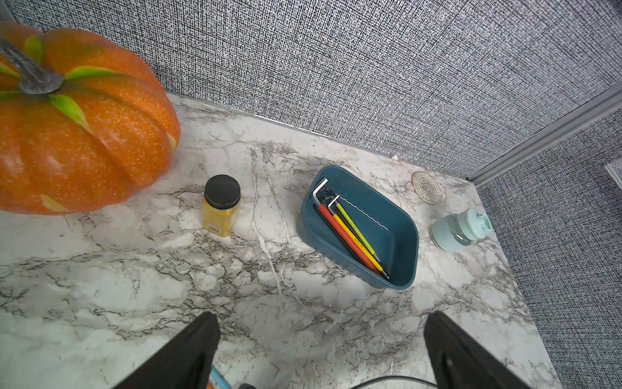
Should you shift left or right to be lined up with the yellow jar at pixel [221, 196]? Hmm, left.
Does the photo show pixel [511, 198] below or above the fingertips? Pixel [511, 198] appears above the fingertips in the photo.
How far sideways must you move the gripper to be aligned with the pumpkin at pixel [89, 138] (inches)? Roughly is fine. Around 9in to the left.
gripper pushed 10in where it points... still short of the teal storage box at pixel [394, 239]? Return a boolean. true
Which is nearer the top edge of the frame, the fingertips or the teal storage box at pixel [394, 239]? The teal storage box at pixel [394, 239] is closer to the top edge than the fingertips.
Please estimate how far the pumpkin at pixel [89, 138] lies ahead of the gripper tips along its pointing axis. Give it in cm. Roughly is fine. About 16cm along the axis.
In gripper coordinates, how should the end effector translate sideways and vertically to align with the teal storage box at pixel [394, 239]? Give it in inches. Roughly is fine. The gripper should go 7in to the right and 8in down.
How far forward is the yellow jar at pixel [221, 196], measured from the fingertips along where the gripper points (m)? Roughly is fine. Approx. 0.18m.
